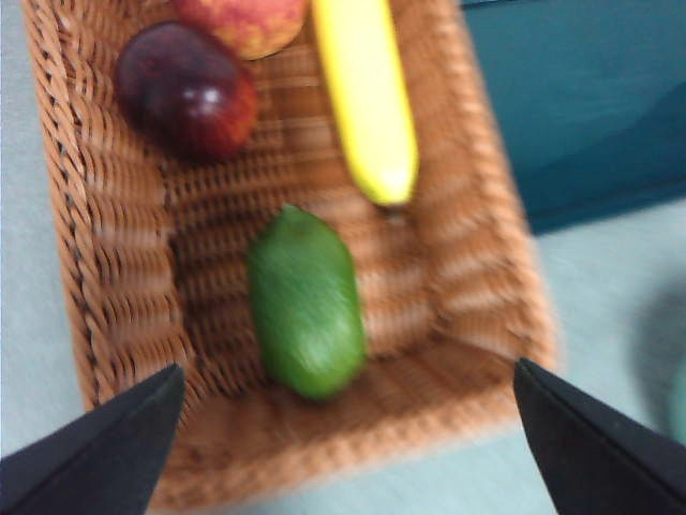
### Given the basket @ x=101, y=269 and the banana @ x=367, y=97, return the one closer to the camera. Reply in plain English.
The basket is closer.

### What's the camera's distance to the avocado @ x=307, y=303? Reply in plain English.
I'd say 20.8 centimeters.

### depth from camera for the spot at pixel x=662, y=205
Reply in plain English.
Around 30.8 centimeters.

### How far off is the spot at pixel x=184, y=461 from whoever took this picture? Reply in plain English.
The depth is 19.2 centimeters.

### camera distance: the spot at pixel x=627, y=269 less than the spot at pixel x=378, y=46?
No

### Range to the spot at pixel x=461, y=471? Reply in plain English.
It's about 26.0 centimeters away.

